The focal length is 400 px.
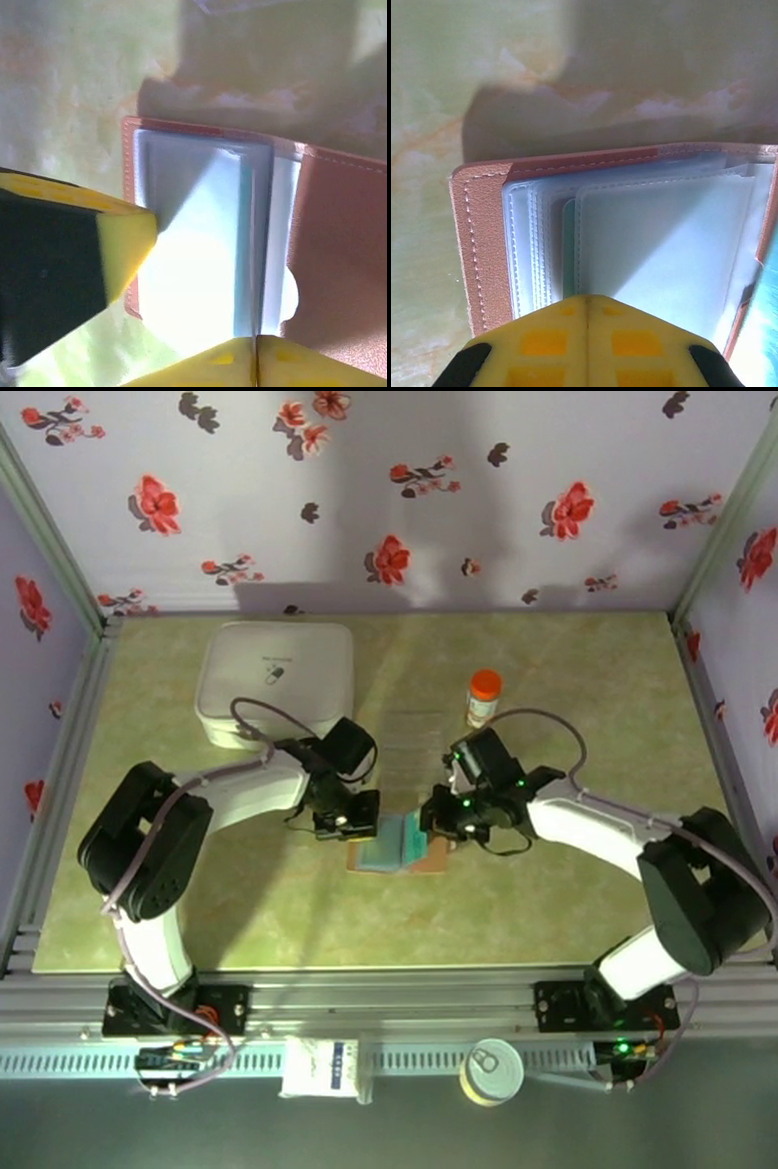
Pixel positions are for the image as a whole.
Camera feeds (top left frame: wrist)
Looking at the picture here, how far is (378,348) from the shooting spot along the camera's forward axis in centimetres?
12.3

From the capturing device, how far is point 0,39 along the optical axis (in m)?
0.268

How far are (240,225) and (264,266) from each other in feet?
0.060

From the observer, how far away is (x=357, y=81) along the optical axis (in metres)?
0.120

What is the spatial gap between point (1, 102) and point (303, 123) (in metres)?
0.226

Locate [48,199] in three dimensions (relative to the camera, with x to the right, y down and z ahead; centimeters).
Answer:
(-4.8, 0.2, 14.2)

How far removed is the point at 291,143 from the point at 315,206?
2.4cm

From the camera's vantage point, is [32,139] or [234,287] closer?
[234,287]

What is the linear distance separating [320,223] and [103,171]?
0.424 feet

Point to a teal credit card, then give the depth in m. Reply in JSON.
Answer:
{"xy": [251, 251], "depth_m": 0.146}

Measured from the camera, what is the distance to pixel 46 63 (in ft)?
0.782

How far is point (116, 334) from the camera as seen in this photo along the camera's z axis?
24.6 cm

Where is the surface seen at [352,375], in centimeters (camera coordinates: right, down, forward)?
(2.8, 3.2, 6.6)

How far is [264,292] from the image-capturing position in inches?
5.85

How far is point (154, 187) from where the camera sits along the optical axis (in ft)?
0.577

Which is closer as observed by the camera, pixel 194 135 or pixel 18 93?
pixel 194 135

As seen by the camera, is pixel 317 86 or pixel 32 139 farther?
pixel 32 139

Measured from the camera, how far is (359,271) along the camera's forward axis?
0.123m
